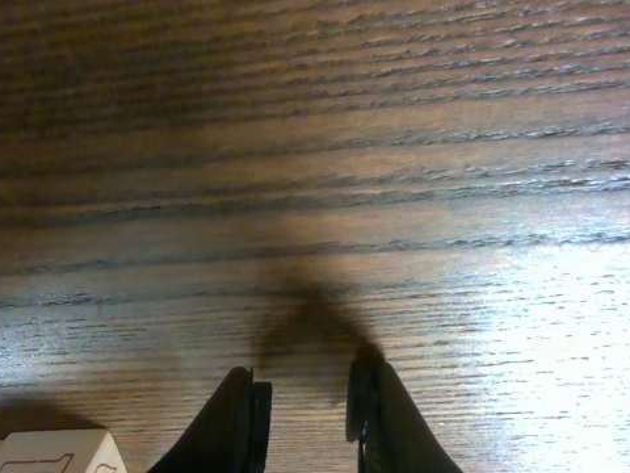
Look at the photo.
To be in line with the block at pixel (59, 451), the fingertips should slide 5.6 cm left.
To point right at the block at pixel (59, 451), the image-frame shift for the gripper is down.
